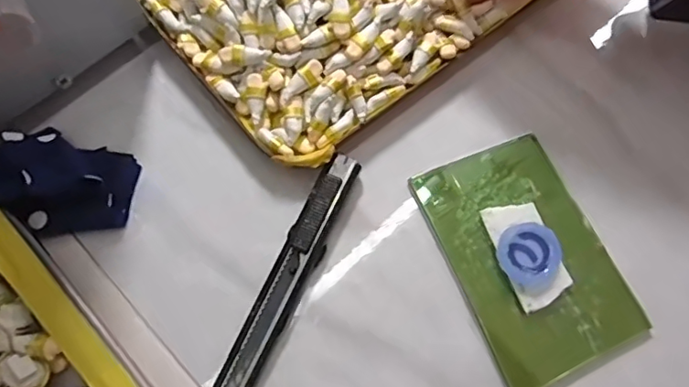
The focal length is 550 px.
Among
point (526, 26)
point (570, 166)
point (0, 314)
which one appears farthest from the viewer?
point (526, 26)

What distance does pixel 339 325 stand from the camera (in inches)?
9.15

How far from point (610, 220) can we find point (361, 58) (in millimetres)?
134

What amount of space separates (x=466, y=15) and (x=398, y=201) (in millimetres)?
93

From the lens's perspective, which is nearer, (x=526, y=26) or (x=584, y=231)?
(x=584, y=231)

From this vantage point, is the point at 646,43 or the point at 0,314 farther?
the point at 646,43

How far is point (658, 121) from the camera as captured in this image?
0.258 m

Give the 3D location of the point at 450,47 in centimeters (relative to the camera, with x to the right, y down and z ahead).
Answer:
(4.9, -6.7, 25.2)

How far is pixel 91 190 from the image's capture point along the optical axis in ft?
0.769

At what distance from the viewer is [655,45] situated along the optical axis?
26.8cm

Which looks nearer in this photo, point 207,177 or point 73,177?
point 73,177

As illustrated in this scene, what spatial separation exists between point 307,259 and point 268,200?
3.4 cm

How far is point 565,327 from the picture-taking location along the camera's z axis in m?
0.225

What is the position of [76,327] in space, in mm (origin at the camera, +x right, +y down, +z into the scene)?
(-101, 51, 214)

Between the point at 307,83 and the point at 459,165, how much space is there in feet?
0.255

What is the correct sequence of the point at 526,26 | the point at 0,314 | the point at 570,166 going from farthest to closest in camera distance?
the point at 526,26
the point at 570,166
the point at 0,314

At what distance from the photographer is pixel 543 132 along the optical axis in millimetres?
253

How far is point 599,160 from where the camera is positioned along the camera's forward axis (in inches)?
9.86

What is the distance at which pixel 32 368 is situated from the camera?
21.6 centimetres

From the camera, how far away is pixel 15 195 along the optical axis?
231 mm

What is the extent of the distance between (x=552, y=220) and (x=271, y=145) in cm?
12.9

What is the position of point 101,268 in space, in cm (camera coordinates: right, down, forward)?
(-10.3, 3.2, 24.2)

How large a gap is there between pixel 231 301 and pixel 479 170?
124 mm
